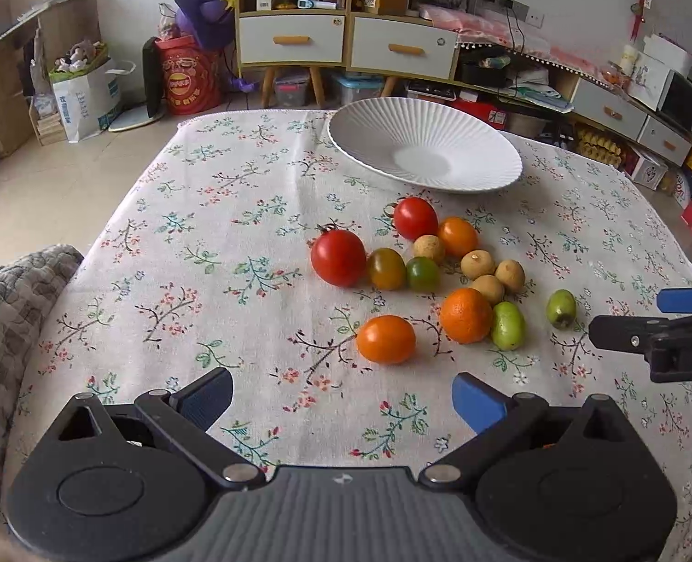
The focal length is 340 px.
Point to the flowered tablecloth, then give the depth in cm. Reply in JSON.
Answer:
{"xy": [206, 256], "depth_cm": 25.5}

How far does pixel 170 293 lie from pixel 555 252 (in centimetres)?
34.5

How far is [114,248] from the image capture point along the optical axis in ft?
0.838

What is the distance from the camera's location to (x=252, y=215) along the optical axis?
28.9 cm

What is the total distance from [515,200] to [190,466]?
37.9 cm

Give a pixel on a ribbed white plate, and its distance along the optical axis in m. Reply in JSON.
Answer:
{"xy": [473, 164], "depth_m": 0.341}

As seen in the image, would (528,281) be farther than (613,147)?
No

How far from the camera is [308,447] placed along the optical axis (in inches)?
6.69

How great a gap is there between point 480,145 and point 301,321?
0.291m

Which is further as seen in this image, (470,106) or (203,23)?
(470,106)

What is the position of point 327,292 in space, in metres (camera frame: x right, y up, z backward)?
(-0.013, -0.008, -0.241)

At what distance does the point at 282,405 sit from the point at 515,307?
0.164 meters

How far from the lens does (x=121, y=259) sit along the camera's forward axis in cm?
24.6

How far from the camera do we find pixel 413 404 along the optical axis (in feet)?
0.627

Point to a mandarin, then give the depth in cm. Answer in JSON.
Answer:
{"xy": [466, 315], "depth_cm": 20.3}

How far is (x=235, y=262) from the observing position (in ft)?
0.822

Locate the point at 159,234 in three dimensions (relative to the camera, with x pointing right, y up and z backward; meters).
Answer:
(-0.164, 0.042, -0.270)

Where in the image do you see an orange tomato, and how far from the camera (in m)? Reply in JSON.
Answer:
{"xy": [386, 339], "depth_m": 0.194}

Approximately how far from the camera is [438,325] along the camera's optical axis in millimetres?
230

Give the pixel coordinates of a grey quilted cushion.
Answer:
(12,311)

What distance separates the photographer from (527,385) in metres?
0.200

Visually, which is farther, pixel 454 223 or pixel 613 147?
pixel 613 147

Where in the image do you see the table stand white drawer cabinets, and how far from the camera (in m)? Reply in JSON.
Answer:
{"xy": [348, 42], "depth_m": 0.945}
